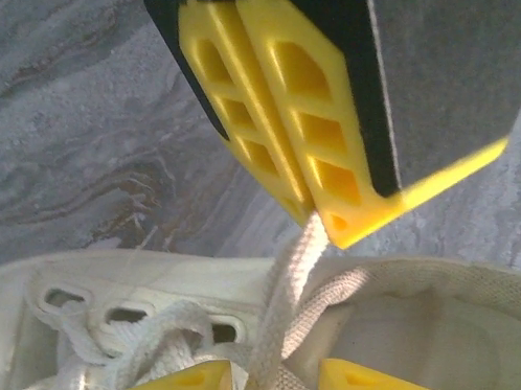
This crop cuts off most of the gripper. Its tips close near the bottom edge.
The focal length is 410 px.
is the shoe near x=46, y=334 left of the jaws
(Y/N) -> Y.
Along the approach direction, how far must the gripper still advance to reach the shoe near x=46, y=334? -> Something like 5.0 cm.
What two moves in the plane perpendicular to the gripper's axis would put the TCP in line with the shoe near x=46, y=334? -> Go 8.4 cm left and 2.8 cm down.
